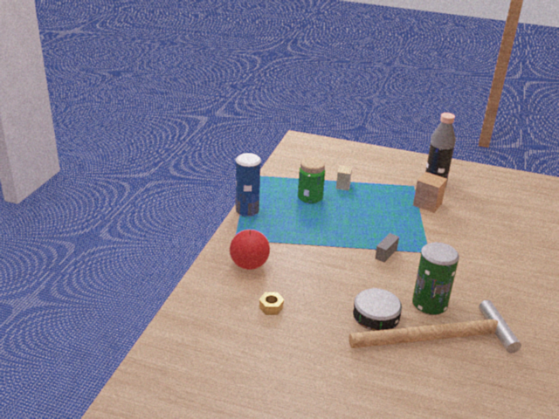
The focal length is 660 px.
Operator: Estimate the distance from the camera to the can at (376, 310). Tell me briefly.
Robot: Depth: 3.8 feet.
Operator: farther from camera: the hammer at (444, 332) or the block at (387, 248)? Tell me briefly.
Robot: That's the block.
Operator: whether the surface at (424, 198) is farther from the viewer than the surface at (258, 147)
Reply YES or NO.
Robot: NO
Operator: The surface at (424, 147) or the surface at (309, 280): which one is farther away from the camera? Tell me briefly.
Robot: The surface at (424, 147), it's more distant.
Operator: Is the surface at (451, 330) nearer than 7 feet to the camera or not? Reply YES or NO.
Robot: YES
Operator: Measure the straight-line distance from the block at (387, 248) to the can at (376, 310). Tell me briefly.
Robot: Straight line: 0.6 feet.
